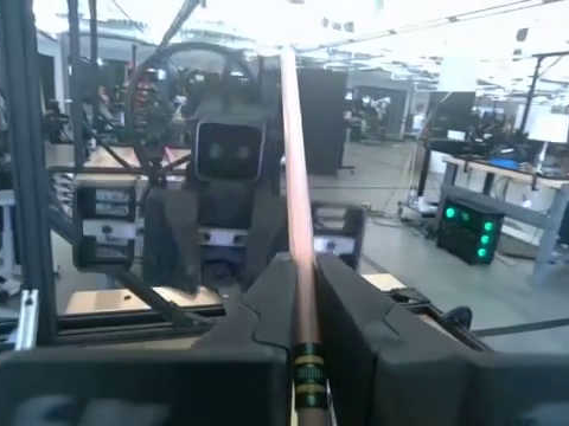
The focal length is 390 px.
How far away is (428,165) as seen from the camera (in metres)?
4.422

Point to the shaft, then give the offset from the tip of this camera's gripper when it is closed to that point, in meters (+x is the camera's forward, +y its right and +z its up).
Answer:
(291, 178), offset (0.013, -0.003, 0.029)

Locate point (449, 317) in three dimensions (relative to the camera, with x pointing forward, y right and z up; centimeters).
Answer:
(77.0, 32.5, -20.7)

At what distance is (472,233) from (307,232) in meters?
3.648

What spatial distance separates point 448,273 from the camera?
3.121 m

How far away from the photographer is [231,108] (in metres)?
0.253

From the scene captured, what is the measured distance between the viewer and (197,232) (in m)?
0.235

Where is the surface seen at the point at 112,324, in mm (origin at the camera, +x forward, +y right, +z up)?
(651, -301, -195)

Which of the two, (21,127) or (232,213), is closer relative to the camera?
(232,213)

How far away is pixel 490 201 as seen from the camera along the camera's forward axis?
11.361ft

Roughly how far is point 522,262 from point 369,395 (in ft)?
13.241

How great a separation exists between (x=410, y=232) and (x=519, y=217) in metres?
1.046

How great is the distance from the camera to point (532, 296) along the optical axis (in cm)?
286.6

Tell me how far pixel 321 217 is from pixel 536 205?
11.514 feet

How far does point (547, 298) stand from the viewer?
284.7 cm

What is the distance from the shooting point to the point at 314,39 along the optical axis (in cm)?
485.6

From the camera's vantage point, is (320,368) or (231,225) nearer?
(320,368)

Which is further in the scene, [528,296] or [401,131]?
[401,131]
